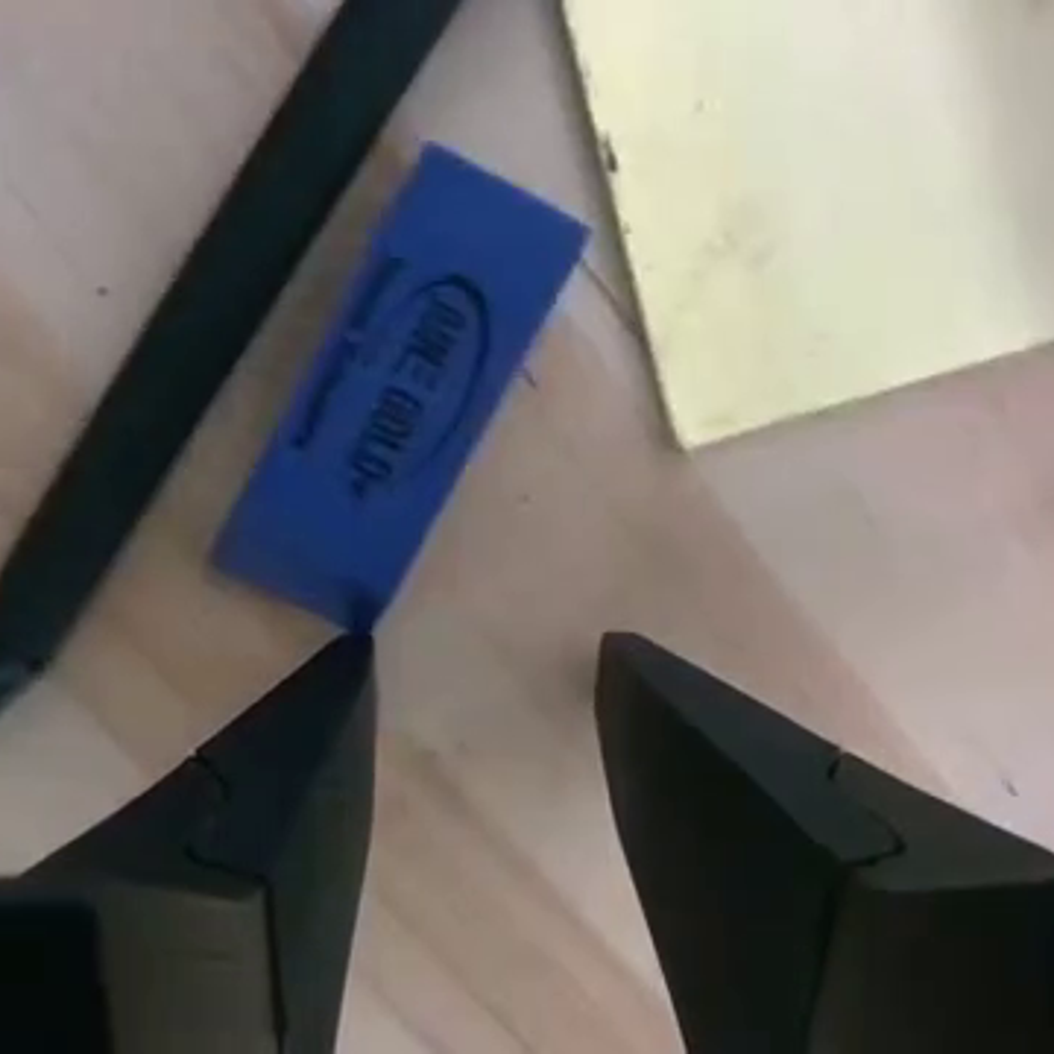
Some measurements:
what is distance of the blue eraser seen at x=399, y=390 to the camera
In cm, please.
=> about 9.4 cm
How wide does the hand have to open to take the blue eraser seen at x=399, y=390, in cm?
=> about 1.8 cm
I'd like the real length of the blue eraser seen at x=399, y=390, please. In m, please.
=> about 0.047 m
